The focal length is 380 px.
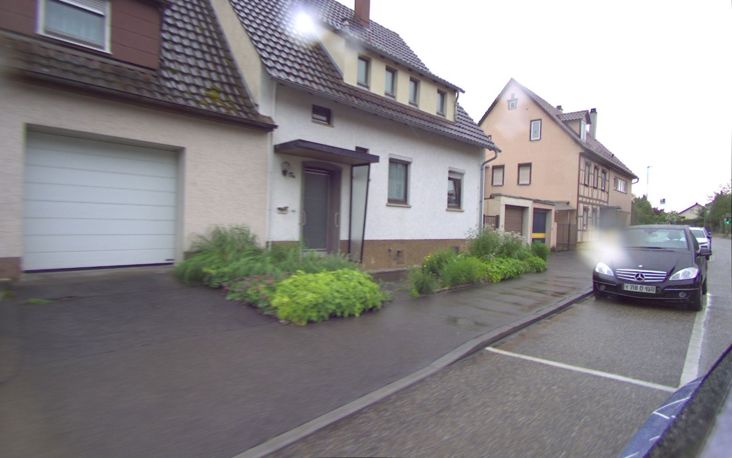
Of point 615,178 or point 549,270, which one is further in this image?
point 615,178

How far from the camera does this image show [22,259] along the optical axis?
5903mm

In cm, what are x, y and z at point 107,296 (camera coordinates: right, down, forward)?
(-346, 95, 516)

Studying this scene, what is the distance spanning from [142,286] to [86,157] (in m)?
2.46

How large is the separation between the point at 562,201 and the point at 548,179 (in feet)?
7.98

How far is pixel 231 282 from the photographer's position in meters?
6.08

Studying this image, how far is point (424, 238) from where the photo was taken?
12.0 m

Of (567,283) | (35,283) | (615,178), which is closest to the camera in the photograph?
(35,283)

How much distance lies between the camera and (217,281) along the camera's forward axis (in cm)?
612

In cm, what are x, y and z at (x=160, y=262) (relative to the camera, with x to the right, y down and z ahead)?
(-386, 69, 727)

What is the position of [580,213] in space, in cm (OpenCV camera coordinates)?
(1309, -66, 2262)

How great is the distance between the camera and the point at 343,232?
9706 mm

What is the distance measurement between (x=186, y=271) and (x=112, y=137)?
2.55 metres

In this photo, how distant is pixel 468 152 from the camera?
13.5 m

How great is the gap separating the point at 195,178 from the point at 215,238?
117 cm

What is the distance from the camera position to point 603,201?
25954 mm

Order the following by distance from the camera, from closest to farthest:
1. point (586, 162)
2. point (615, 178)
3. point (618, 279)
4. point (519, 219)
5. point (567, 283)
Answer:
point (618, 279) < point (567, 283) < point (519, 219) < point (586, 162) < point (615, 178)

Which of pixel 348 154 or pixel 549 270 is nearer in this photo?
pixel 348 154

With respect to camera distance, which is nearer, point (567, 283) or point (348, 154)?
point (348, 154)

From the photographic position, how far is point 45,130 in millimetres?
6000

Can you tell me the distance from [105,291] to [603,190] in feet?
95.3

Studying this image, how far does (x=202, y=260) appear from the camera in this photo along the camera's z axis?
6402 millimetres

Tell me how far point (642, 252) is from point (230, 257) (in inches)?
306
